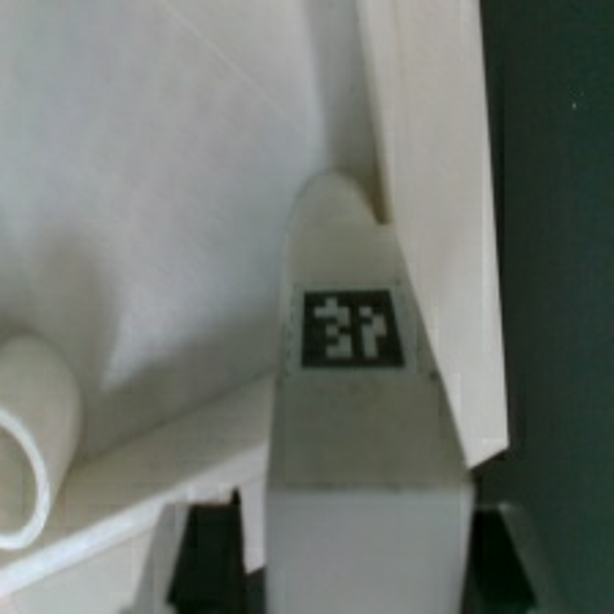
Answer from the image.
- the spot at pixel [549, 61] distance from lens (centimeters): 14
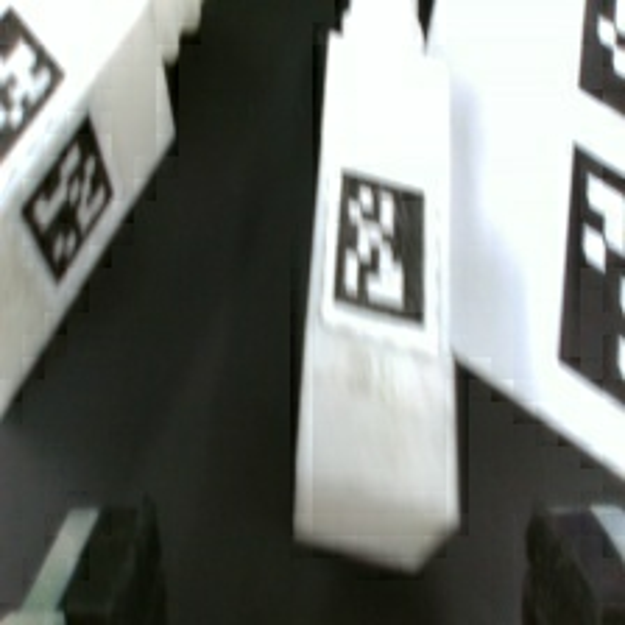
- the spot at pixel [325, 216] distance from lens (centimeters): 10
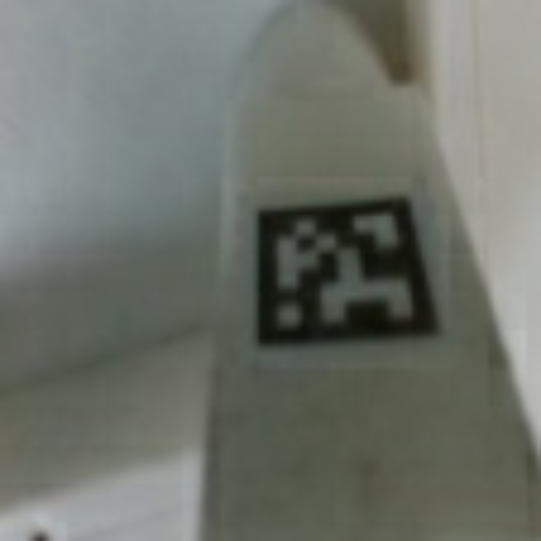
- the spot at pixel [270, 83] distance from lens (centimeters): 13
